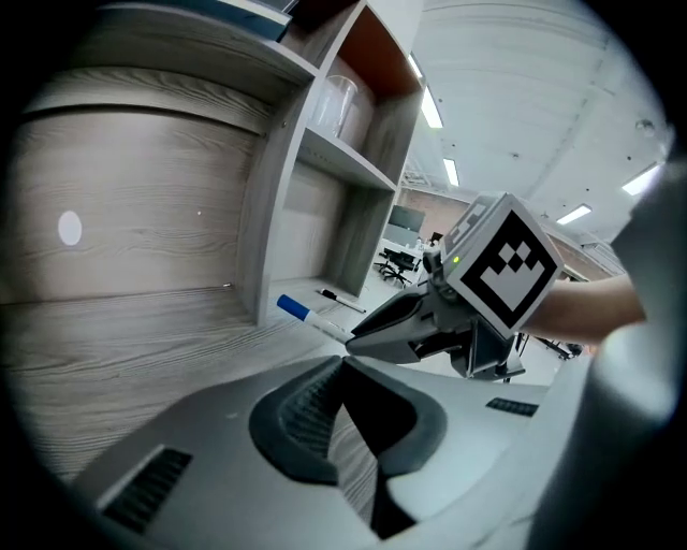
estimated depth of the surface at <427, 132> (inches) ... 83.5
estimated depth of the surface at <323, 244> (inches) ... 16.6
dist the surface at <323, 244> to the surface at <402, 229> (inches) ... 84.0
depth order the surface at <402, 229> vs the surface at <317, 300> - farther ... surface at <402, 229>
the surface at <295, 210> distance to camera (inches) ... 12.7
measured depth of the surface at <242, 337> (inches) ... 7.4
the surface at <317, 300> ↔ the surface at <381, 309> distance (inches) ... 7.3
